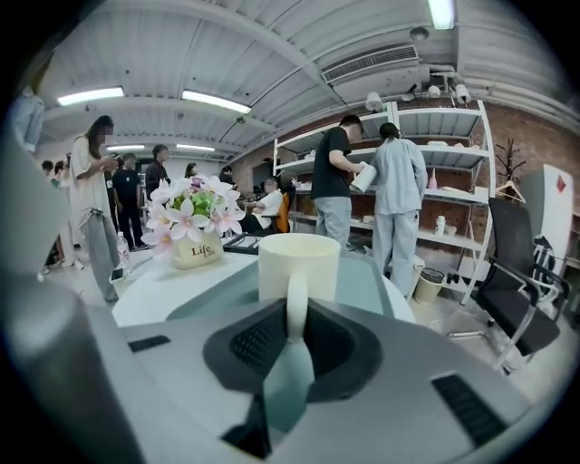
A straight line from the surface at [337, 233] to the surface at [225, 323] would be 1125 mm long.
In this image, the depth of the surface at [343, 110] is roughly 2025 mm.
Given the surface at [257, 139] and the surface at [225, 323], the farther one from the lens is the surface at [257, 139].
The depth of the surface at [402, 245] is 867 mm.
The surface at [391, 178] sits 861 mm from the camera.
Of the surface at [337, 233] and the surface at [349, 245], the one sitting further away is the surface at [349, 245].
